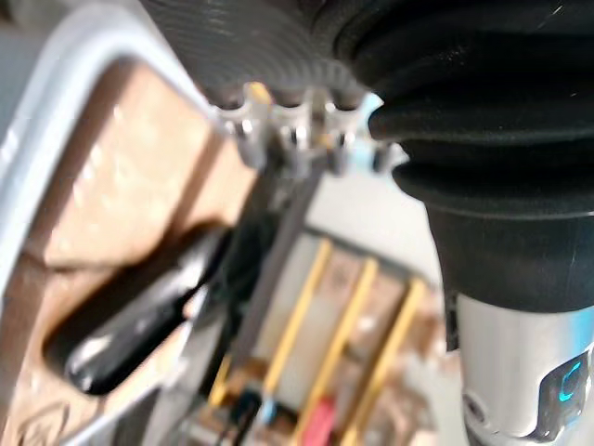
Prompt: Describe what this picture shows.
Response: A blurry, tilted close-up shows a black ribbed sleeve and a silver cylindrical part with a glowing blue mark on the right, with a black-handled object on a tan surface at the left and yellow bars over brownish items in the background.

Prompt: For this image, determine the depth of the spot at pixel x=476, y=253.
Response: 6.4 centimeters

